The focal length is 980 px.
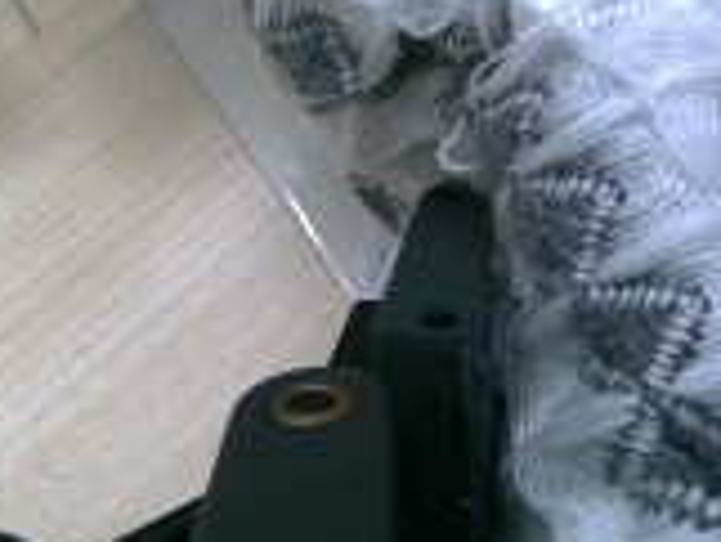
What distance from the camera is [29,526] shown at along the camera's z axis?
0.124 meters

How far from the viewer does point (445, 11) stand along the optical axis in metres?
0.079

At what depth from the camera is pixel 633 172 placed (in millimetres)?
66

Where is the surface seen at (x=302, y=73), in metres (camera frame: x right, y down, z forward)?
(-0.005, -0.018, 0.093)

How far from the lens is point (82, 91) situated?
152 millimetres

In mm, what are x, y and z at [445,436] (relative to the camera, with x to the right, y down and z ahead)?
(7, 12, 73)

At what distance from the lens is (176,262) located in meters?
0.138

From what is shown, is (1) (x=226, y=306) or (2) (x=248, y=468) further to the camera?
(1) (x=226, y=306)

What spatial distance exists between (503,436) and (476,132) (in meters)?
0.024

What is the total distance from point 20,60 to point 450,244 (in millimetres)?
98

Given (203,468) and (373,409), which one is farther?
(203,468)

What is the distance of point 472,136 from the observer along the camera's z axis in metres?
0.080

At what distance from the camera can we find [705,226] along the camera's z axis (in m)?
0.064

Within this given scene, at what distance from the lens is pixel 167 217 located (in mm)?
141

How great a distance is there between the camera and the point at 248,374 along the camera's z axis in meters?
0.129

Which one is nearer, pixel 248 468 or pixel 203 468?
pixel 248 468

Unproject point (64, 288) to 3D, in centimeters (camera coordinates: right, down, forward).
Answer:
(-3.7, 0.2, 13.8)

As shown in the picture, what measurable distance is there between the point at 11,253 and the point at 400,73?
7.5 cm

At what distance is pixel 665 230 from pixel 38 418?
0.298ft
